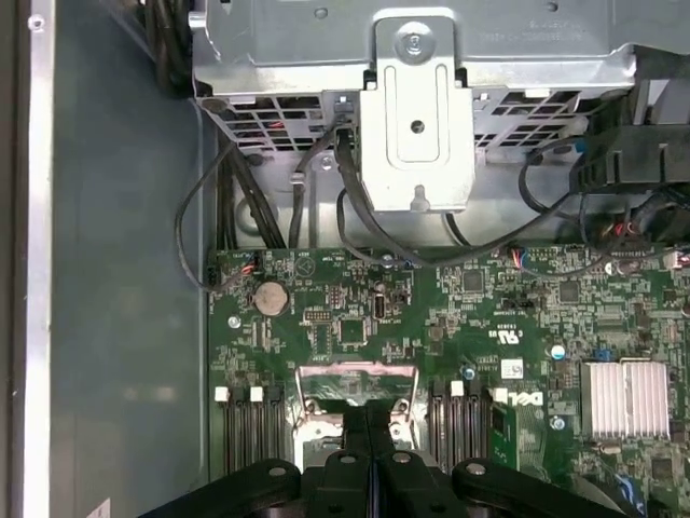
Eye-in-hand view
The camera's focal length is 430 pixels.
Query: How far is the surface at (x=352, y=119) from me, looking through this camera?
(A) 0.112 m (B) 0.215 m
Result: (B) 0.215 m
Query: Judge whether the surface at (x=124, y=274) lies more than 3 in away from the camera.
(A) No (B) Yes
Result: (B) Yes
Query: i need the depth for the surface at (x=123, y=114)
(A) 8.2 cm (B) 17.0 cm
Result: (B) 17.0 cm
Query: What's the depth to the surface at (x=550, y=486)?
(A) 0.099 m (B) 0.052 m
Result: (A) 0.099 m
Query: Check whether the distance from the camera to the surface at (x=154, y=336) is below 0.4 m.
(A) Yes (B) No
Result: (A) Yes
